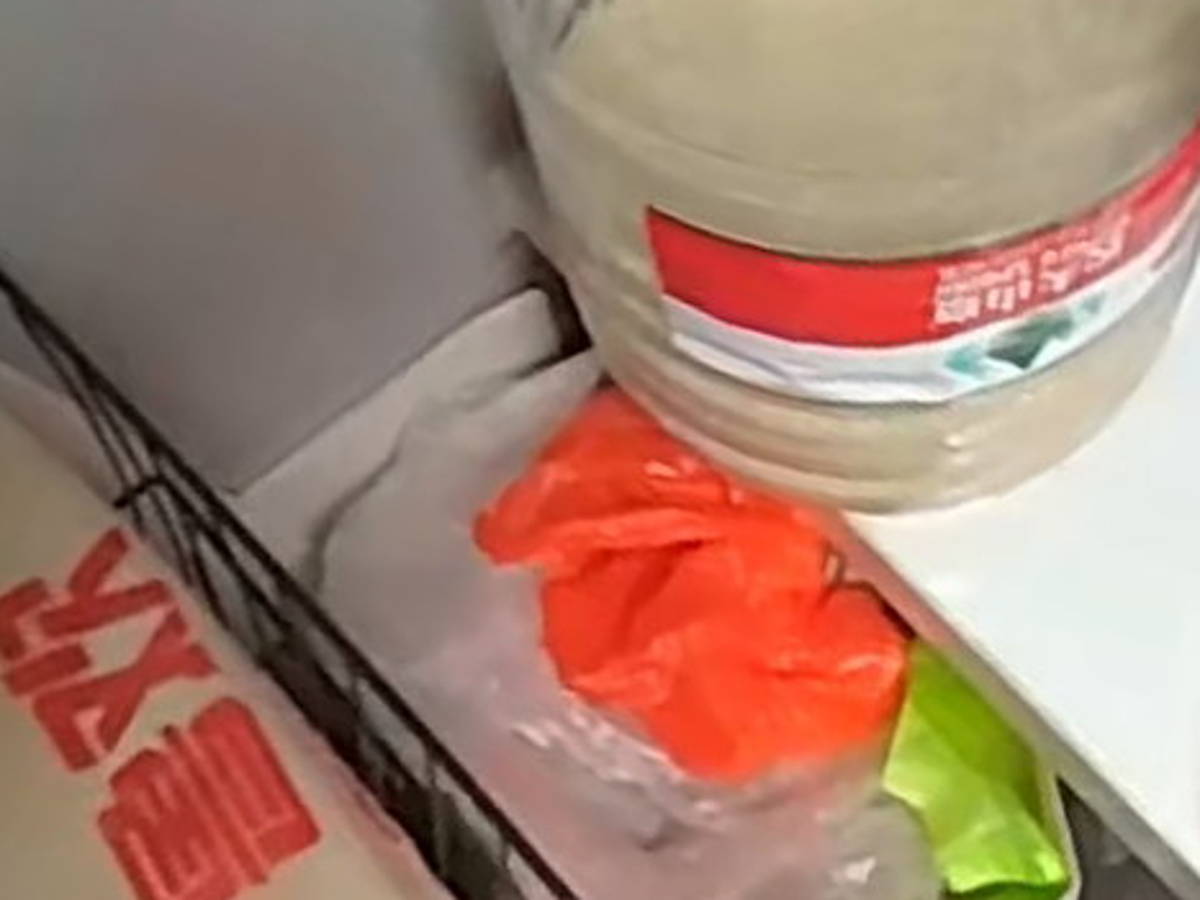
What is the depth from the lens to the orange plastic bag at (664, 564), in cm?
73.1
